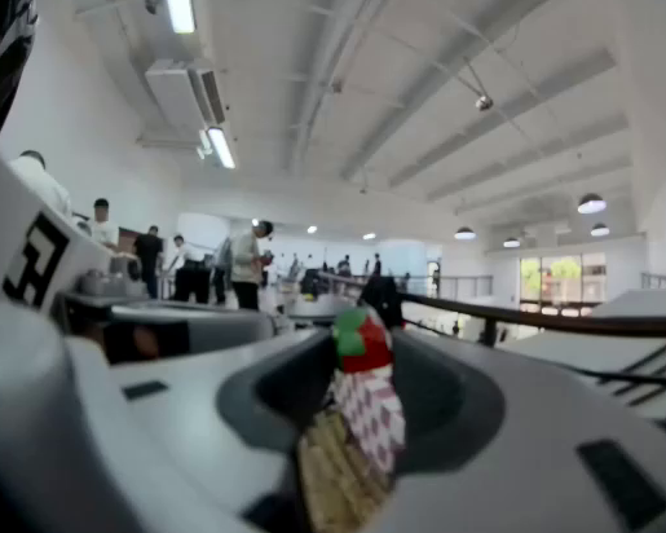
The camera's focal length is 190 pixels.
Guess how far the spot at pixel 376,104 is from the lens. Report lengths in metres. Leave out the unit.
=> 2.29
What depth would a depth sensor at the camera report for the strawberry at 364,348? Report lengths in metres. Leave out the unit.
=> 0.10
Is the spot at pixel 304,141 farther from the camera than the spot at pixel 477,221? (yes/no)
=> No
From the viewpoint of this shot, is the spot at pixel 322,233 under 3.6 meters away? (yes/no)
=> No
Are the camera and the spot at pixel 300,145 separated by more than 5 meters? (yes/no)
=> No
